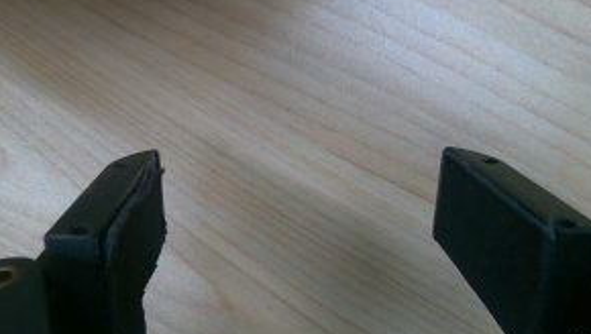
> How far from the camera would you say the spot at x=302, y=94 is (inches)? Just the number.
5.3
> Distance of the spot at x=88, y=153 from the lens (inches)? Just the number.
5.2
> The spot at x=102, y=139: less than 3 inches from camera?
Nope.
